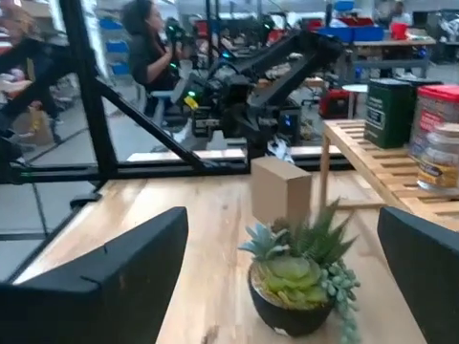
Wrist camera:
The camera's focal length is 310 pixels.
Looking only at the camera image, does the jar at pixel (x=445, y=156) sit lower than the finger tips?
No
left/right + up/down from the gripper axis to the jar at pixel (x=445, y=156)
Right by 156mm and down by 26mm
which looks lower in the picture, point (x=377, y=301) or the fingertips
Point (x=377, y=301)
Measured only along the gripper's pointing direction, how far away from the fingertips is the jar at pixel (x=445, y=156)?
~163mm
